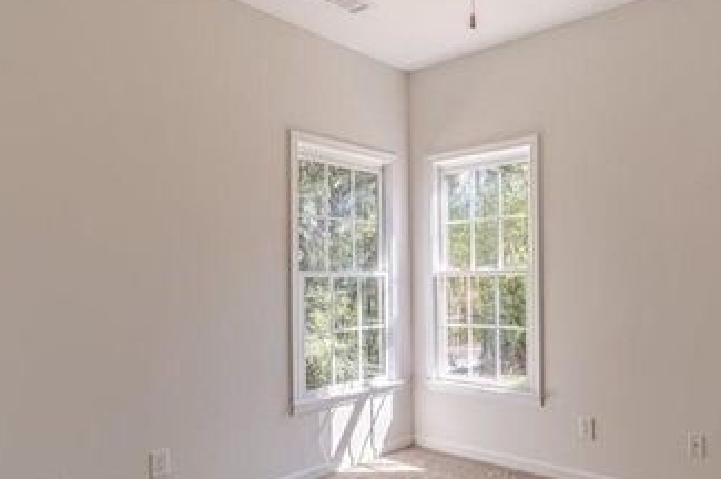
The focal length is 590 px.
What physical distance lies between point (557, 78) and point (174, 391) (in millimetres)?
2796

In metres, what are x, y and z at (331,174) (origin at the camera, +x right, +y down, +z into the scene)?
(-0.16, -0.42, 4.02)

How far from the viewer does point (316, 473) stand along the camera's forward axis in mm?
3627

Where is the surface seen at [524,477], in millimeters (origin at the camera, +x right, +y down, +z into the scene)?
(1031, 1485, 3444)

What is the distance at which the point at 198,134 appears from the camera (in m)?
3.29

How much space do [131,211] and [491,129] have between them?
2206 millimetres

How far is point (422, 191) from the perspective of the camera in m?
4.28

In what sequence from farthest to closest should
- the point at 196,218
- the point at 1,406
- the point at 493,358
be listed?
the point at 493,358, the point at 196,218, the point at 1,406

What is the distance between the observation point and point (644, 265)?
10.0 feet

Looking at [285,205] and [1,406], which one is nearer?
[1,406]

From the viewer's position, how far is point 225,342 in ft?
10.8

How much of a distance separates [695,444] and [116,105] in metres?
3.34

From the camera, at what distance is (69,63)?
2.88 m

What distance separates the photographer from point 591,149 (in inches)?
131

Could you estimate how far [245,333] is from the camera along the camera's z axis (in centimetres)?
339

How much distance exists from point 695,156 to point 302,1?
7.52 ft

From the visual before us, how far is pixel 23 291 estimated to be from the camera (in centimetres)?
268

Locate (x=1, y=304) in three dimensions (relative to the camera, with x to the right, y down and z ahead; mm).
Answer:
(-1425, 280, 2621)

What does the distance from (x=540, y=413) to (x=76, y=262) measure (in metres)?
2.65

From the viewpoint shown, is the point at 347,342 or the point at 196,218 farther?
the point at 347,342

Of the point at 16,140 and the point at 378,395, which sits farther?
the point at 378,395

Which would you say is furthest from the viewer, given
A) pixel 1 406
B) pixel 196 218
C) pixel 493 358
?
pixel 493 358

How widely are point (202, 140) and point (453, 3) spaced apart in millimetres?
1558
